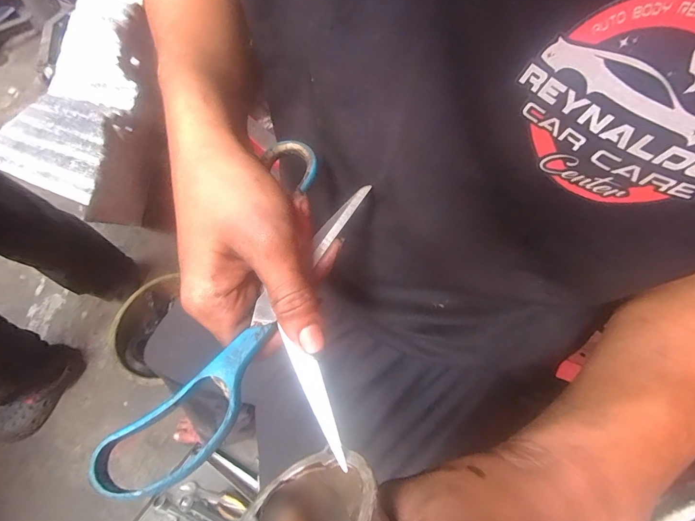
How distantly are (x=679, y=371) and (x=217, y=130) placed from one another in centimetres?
26.2

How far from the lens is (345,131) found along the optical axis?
22.5 cm

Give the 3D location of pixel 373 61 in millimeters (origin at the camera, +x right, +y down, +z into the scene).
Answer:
(14, -110, 196)

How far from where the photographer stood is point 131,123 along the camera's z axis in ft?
3.128

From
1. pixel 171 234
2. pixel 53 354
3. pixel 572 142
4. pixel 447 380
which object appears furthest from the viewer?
pixel 171 234

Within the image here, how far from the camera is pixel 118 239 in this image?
1277mm

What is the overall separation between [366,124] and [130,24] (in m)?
0.996

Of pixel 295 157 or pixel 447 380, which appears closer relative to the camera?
pixel 295 157

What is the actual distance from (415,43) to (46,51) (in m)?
2.315

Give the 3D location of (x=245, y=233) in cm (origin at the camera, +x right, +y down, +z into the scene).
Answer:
(-4.9, -1.3, 17.0)

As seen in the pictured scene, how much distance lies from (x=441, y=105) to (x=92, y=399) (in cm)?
126.5

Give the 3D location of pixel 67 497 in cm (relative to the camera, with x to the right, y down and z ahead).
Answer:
(-71.2, 60.0, 91.8)

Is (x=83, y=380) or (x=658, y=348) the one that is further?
(x=83, y=380)

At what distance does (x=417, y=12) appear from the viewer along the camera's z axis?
0.590ft

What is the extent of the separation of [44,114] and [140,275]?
103.5 cm

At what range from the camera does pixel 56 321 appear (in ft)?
3.798

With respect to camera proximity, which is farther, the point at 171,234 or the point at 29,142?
the point at 29,142

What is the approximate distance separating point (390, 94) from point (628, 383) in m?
0.195

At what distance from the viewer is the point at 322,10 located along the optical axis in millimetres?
184

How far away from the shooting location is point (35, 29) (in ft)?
6.348

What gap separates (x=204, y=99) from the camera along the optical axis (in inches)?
7.46

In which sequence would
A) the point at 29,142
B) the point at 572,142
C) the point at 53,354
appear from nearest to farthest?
the point at 572,142, the point at 53,354, the point at 29,142

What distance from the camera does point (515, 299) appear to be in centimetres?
26.2
